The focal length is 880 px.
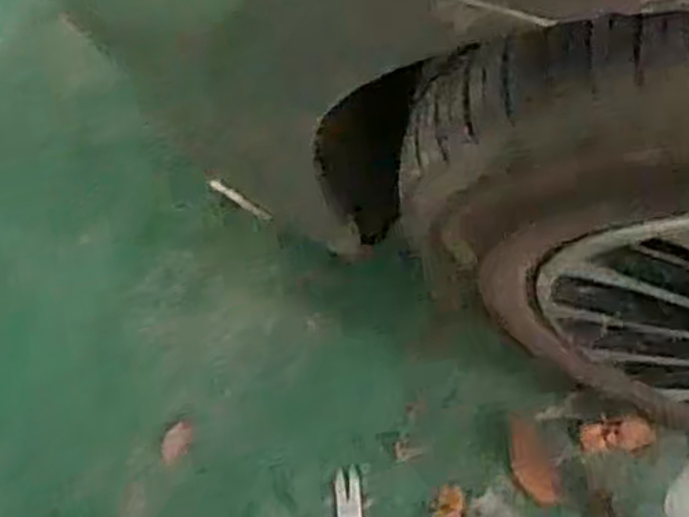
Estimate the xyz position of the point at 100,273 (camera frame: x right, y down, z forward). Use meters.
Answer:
(-0.262, 0.013, 1.025)

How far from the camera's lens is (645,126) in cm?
31.6

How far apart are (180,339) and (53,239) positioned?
20.6 cm

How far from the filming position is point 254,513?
87.4 cm

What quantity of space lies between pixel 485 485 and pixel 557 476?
0.222 feet

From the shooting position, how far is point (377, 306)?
0.90 metres

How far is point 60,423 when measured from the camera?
3.149 ft

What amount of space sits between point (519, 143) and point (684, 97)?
8.6 cm

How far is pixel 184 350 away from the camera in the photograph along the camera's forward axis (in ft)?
3.16

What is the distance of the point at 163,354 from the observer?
0.97 metres

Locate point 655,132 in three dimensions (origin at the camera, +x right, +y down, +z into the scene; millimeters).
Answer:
(117, -48, 317)

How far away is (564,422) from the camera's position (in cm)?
82.3

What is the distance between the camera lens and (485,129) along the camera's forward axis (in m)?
0.38

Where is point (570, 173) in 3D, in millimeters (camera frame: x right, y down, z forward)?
(98, -37, 367)

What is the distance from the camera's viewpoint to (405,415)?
867 millimetres
